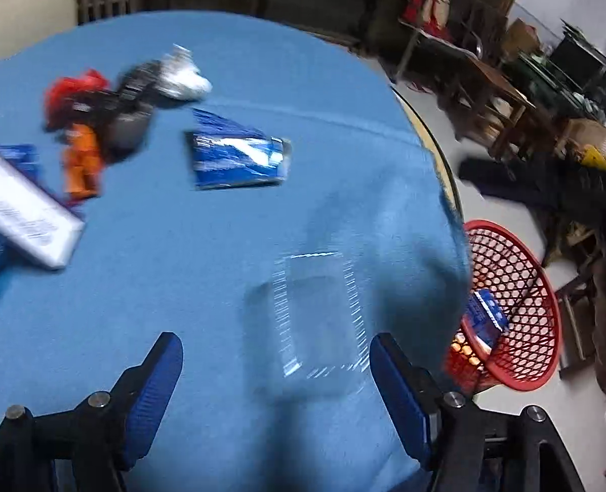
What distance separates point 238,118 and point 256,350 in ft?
0.777

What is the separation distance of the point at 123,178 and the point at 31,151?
87 mm

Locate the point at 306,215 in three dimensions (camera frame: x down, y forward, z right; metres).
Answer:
(-0.024, 0.251, 0.003)

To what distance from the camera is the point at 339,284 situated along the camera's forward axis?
0.734 ft

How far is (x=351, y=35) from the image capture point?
2.358 m

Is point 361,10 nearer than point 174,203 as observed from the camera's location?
No

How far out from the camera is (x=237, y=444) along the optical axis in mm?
145

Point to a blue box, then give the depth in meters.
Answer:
(485,317), 0.431 meters

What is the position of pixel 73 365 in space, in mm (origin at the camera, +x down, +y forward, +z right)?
(71, 139, -136)

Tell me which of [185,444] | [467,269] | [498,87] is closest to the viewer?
[185,444]

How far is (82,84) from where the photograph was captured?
22.9cm

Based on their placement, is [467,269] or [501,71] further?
[501,71]

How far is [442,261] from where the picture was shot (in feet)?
0.858

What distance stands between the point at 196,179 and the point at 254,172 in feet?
0.160

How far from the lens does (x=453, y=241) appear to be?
279 mm

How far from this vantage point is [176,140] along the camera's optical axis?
0.266 metres

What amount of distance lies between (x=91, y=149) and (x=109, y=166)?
24 mm

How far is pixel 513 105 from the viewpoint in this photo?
147.1cm
